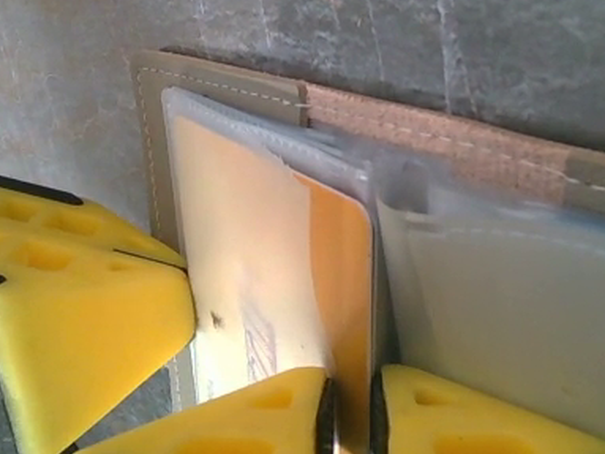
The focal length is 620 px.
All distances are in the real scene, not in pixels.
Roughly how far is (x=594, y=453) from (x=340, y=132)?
0.168 feet

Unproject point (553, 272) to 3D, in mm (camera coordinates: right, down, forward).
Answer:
(27, 5, 65)

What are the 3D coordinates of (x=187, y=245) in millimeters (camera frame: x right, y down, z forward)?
(-24, 4, 131)

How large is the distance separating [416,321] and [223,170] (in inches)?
1.77

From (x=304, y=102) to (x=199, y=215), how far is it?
3.9cm

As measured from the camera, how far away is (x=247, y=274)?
4.44 inches

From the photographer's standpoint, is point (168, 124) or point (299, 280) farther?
point (168, 124)

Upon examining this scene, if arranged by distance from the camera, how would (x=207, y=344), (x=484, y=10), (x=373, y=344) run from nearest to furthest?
(x=484, y=10), (x=373, y=344), (x=207, y=344)

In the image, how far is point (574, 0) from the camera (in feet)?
0.18

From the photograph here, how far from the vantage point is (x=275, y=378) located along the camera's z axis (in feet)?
0.28

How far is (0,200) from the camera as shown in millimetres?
137

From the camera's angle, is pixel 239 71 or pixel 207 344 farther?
pixel 207 344

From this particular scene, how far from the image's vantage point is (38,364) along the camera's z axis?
4.32 inches

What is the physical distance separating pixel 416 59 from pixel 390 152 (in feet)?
0.04

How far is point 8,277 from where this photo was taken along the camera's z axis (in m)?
0.11

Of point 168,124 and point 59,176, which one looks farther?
point 59,176

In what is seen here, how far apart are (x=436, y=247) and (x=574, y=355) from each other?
2.0 cm

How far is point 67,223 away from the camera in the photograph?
0.457ft

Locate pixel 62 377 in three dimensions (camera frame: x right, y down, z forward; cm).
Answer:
(-4.1, 2.6, 11.3)

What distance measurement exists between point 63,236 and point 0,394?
0.03 metres

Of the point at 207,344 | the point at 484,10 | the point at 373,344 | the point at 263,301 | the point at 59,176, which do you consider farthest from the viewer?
the point at 59,176

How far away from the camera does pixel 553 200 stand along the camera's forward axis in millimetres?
65

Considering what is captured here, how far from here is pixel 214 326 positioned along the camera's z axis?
131mm
